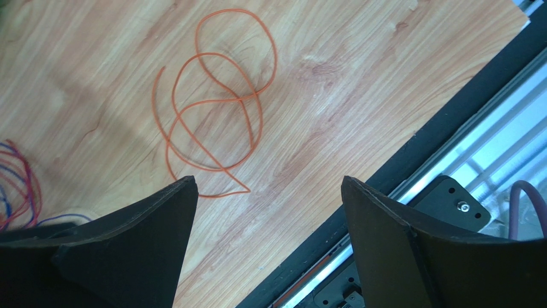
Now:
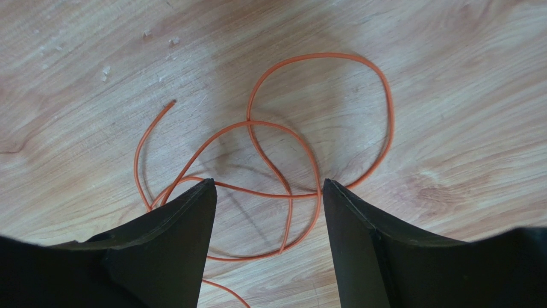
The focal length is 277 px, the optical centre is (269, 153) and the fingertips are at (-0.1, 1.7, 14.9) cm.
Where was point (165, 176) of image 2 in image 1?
[170, 115]
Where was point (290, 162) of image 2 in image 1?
[231, 80]
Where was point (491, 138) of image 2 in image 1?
[327, 23]
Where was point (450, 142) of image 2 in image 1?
[307, 34]
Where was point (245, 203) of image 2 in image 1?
[218, 117]
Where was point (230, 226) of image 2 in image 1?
[217, 140]
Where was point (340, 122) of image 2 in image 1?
[246, 46]
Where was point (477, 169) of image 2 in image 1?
[334, 43]
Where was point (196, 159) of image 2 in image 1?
[182, 98]
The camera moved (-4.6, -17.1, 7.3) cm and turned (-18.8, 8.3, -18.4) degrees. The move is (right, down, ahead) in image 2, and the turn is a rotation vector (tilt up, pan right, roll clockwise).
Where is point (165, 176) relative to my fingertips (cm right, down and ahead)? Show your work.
Match in image 1: (170, 115)
Lens distortion: small
With the camera's turn undone = (170, 115) rotated by (18.8, -8.3, 18.4) degrees = (143, -35)
Disparity in y = -35 − 176 = -211 px
Pixels from centre = -35 − 153 = -188 px
Depth = (focal length × move down − pixels from centre × move ahead) / disparity = (277 × (-17.1) − (-188) × 7.3) / (-211) = (-4736.7 − (-1372.4)) / (-211) = -3364.3 / (-211) = 15.9 cm
Right of the camera = (x − centre x) × depth / focal length = (165 − 269) × 15.9 / 277 = -6.0 cm
Down from the camera = (y − centre y) × depth / focal length = (176 − 153) × 15.9 / 277 = 1.3 cm
From the fingertips = (right, down, depth) − fingertips = (-6.0, 1.3, 15.9) − (-0.1, 1.7, 14.9) = (-5.9, -0.4, 1.0) cm
Is that point where the fingertips would close? no
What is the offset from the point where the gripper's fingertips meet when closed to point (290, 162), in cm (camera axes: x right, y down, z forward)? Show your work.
Match in image 1: (231, 80)
Lens distortion: small
With the camera's turn undone = (231, 80) rotated by (18.8, -8.3, 18.4) degrees = (226, -51)
Disparity in y = -51 − 162 = -213 px
Pixels from centre = -51 − 153 = -204 px
Depth = (focal length × move down − pixels from centre × move ahead) / disparity = (277 × (-17.1) − (-204) × 7.3) / (-213) = (-4736.7 − (-1489.2)) / (-213) = -3247.5 / (-213) = 15.2 cm
Right of the camera = (x − centre x) × depth / focal length = (290 − 269) × 15.2 / 277 = 1.2 cm
Down from the camera = (y − centre y) × depth / focal length = (162 − 153) × 15.2 / 277 = 0.5 cm
From the fingertips = (right, down, depth) − fingertips = (1.2, 0.5, 15.2) − (-0.1, 1.7, 14.9) = (1.3, -1.2, 0.3) cm
Is that point where the fingertips would close? maybe
